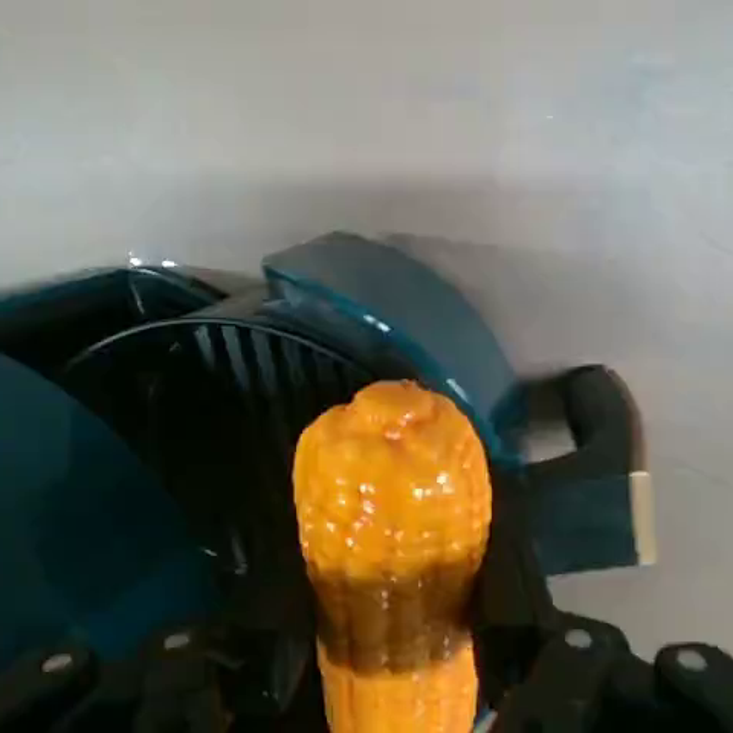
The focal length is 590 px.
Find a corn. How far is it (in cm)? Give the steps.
Position in the image: (393, 533)
Edge pixels: (303, 556), (483, 556)
Size in the image = 483 − 303 = 180 px
Actual size ≈ 3.7 cm
Distance = focal length × actual size / size in the image = 590 × 3.7 / 180 = 12.1 cm
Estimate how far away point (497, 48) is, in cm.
26.3
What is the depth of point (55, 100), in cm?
30.1
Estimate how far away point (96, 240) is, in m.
0.321
